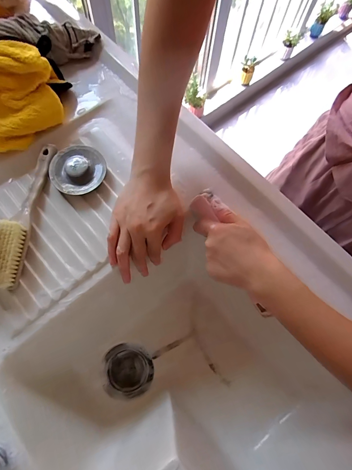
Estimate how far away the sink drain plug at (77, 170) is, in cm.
38.1
